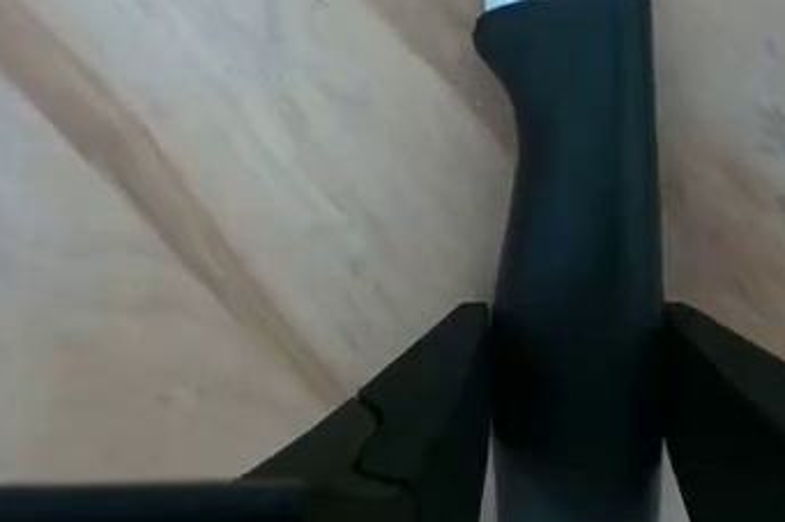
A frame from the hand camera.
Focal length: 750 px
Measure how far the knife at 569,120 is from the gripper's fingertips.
Roughly 3.5cm
